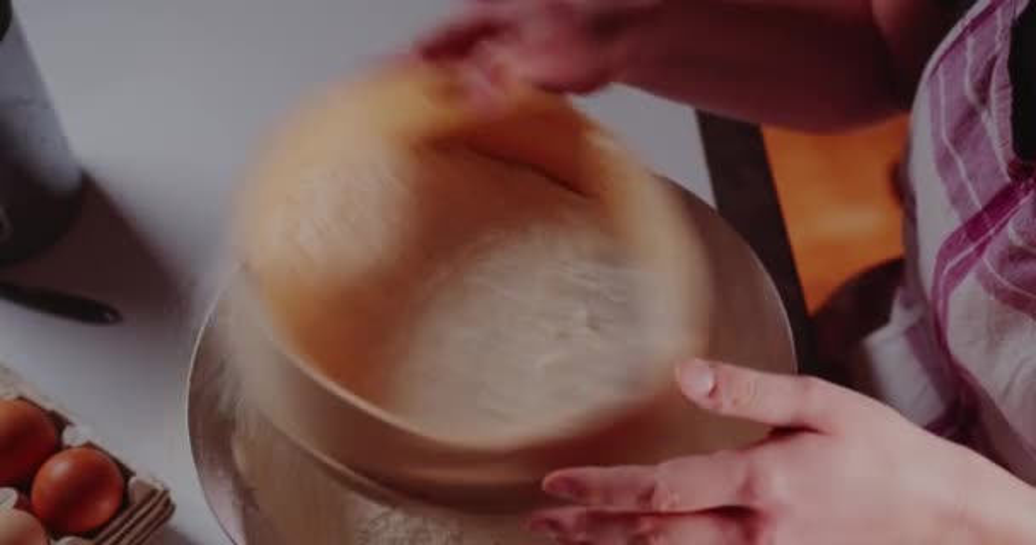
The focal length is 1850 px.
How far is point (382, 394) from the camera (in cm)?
82.6
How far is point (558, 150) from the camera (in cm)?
88.5
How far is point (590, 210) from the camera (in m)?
0.889
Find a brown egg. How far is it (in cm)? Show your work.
Pixel: (77, 491)
Edge pixels: (36, 515), (118, 469)
Size in pixels = sqrt((118 - 36)^2 + (515 - 469)^2) = 94 px
Actual size: about 4.6 cm
Distance = focal length * actual size / size in pixels = 1850 * 4.6 / 94 = 90.5 cm
